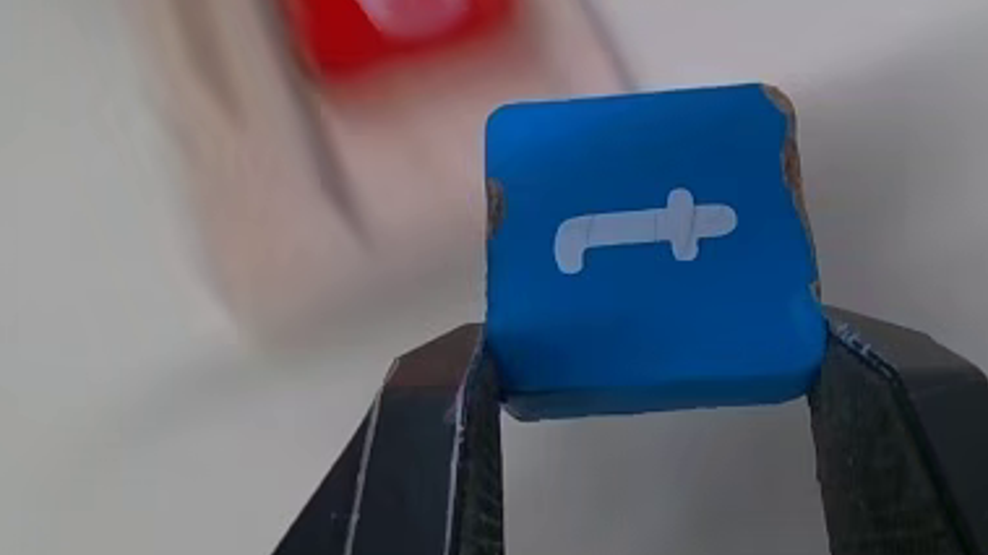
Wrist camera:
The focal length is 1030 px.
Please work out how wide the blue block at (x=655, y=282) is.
It measures about 3.1 centimeters.
